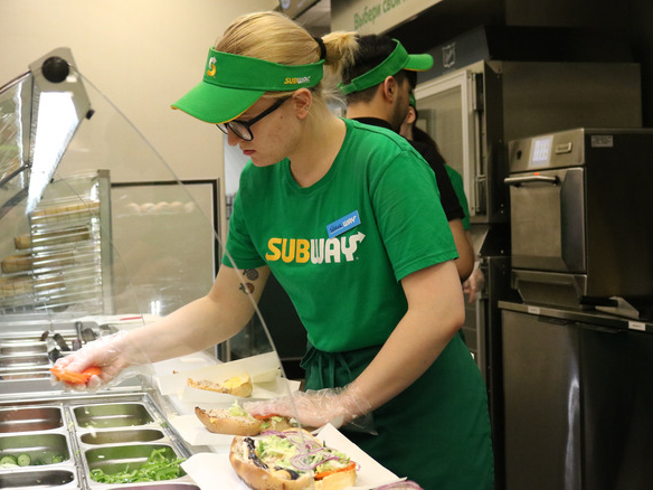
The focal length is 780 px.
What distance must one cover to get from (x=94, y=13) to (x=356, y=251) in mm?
5169

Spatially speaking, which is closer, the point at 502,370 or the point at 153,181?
the point at 153,181

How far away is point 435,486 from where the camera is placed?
1590mm

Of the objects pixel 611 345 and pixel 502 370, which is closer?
pixel 611 345

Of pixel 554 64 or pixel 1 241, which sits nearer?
pixel 1 241

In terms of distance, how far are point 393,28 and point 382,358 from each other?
3245mm

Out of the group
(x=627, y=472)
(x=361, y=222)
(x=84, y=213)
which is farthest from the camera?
(x=627, y=472)

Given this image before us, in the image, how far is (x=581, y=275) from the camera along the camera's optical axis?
3.47 metres

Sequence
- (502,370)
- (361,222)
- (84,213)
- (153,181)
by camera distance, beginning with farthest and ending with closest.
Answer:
(502,370) > (84,213) > (361,222) > (153,181)

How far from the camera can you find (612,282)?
350 cm

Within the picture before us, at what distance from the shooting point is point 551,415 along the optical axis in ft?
12.0

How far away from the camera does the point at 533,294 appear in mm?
3876

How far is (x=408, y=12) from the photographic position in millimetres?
4087

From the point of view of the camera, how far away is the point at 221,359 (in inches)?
59.5

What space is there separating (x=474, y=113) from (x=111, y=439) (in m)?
3.02

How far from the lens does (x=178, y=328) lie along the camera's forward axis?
1.57 meters

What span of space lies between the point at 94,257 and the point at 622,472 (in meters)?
2.43

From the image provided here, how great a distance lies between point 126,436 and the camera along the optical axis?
1731 millimetres

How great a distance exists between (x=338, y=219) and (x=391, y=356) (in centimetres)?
29

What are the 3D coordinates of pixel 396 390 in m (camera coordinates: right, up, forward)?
(0.13, -0.28, 1.49)

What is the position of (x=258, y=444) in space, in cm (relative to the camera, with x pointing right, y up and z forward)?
(-11, -32, 127)

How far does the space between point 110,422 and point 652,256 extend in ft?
8.72

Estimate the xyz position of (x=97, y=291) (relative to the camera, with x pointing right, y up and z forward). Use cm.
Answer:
(-58, -12, 199)
